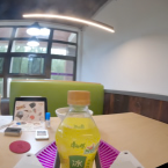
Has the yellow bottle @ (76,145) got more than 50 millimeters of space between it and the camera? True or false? true
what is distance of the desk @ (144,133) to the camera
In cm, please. 45.0 centimeters from the camera.
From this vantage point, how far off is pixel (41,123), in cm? 53.3 centimeters.
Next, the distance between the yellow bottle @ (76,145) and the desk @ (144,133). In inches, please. Approximately 21.7 inches.
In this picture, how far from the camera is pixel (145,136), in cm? It's 42.0 centimeters away.
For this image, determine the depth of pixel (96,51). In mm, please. It's roughly 2307 millimeters from the lens.
